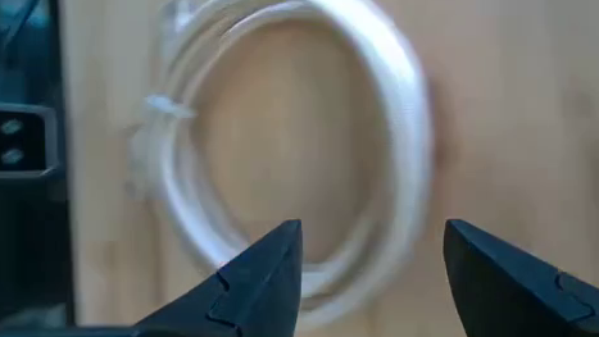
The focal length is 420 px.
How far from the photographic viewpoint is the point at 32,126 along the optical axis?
0.930 ft

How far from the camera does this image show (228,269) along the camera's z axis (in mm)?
77

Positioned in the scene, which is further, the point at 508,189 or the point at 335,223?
the point at 335,223

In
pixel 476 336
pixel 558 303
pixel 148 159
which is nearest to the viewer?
pixel 558 303

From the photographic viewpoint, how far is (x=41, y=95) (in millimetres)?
296

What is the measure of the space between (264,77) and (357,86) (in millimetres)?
51

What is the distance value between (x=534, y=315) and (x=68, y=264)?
32.2cm

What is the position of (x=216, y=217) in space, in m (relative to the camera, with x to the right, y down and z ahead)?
(-0.043, 0.025, 0.222)

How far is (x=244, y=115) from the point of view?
0.210 metres

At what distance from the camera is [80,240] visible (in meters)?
0.302

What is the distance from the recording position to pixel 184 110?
236 mm

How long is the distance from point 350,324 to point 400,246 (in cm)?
4.3

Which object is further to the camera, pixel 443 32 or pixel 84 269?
pixel 84 269

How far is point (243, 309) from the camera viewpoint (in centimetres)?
6.3

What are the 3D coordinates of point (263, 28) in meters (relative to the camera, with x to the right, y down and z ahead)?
(-0.017, -0.067, 0.202)

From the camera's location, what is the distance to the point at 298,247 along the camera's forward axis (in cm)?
9.5

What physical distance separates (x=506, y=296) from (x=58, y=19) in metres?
0.342

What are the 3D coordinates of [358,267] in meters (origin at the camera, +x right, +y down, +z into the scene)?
(0.025, 0.041, 0.172)

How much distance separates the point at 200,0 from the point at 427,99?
0.141m

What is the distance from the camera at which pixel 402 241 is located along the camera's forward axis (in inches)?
6.27

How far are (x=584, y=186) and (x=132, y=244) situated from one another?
0.243 meters

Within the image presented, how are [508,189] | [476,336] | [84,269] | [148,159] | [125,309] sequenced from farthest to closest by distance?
[84,269] → [125,309] → [148,159] → [508,189] → [476,336]
